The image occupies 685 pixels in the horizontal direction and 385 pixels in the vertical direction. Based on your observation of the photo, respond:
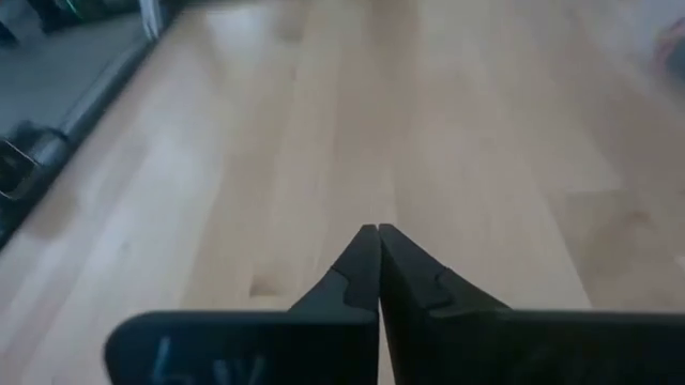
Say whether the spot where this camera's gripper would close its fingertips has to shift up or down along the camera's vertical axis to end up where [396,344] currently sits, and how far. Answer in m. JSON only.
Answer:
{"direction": "down", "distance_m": 0.018}

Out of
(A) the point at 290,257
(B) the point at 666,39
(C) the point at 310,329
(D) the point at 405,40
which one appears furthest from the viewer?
(D) the point at 405,40

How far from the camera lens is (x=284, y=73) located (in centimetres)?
38.0

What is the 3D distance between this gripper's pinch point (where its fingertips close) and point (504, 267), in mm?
119

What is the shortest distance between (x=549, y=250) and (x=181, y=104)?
37.2 cm

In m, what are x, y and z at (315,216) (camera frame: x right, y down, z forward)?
(-0.018, 0.018, 0.244)

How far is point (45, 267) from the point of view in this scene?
0.863 feet

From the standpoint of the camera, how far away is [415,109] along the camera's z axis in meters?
0.296

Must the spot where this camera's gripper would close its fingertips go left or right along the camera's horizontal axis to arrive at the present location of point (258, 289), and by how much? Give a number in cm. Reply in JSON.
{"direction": "left", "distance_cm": 6.2}

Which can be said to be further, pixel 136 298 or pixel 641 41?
pixel 641 41

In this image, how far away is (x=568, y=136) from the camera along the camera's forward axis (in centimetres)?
24.4

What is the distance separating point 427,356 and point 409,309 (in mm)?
11

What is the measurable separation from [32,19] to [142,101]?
0.427 metres

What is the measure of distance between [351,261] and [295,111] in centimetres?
26.5

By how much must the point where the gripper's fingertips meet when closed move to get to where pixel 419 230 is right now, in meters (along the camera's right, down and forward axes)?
(0.039, 0.007, 0.110)

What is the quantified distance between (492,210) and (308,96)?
205 mm

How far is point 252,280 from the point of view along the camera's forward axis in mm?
221

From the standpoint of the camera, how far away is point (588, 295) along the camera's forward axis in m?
0.175

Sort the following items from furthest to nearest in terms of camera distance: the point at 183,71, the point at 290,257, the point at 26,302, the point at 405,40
the point at 183,71
the point at 405,40
the point at 26,302
the point at 290,257

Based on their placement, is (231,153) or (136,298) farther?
(231,153)

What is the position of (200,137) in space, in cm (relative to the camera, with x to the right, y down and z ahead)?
(-13.5, -5.1, 33.4)

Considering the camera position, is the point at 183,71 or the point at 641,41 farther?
the point at 183,71

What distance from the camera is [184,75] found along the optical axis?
16.79 inches

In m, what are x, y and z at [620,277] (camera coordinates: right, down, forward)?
(0.144, 0.045, 0.178)

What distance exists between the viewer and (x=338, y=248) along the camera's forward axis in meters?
0.223

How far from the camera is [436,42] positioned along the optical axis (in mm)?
358

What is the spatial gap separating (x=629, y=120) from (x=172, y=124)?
0.395 m
